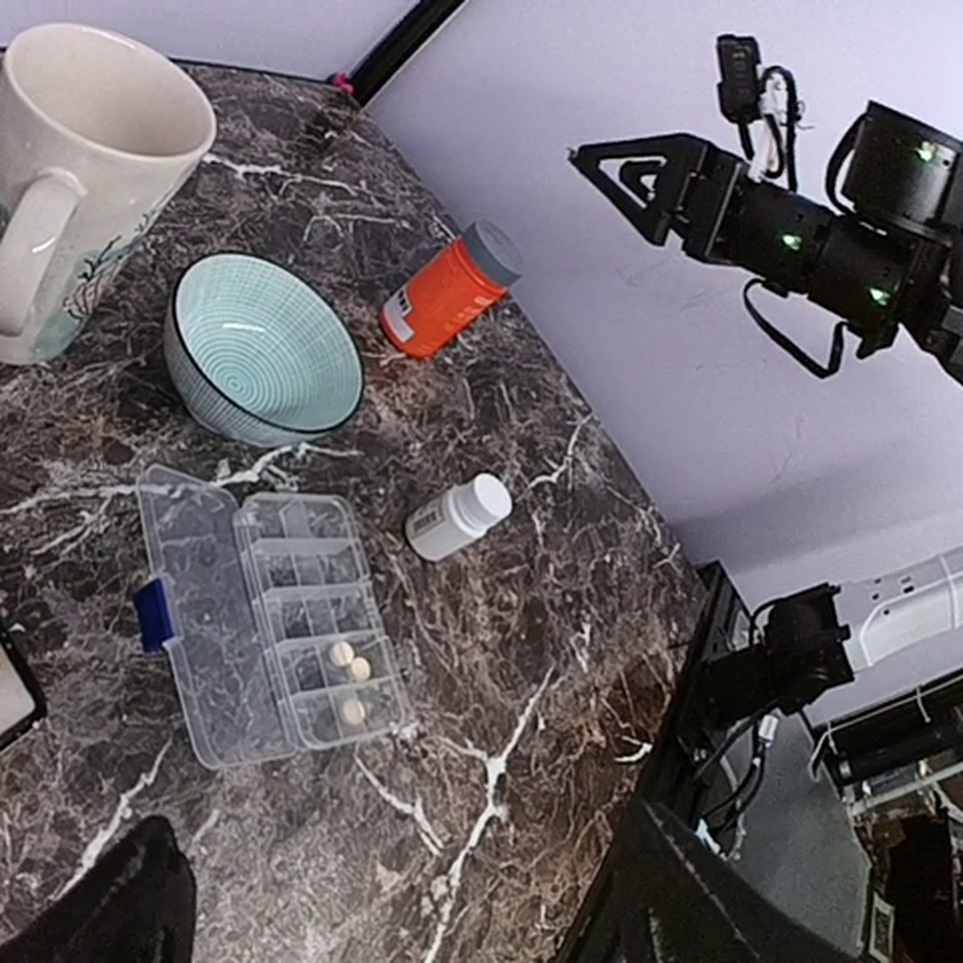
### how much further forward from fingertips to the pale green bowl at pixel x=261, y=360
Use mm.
Approximately 309 millimetres.

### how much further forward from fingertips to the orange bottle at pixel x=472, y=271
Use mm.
Approximately 410 millimetres.

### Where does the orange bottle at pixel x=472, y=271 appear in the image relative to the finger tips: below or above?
Above.

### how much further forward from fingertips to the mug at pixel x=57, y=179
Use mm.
Approximately 160 millimetres.

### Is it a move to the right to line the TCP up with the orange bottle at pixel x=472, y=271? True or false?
True.

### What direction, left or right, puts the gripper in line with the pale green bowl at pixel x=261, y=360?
Left.

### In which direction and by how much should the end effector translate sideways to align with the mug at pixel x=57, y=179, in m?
0.116 metres left.

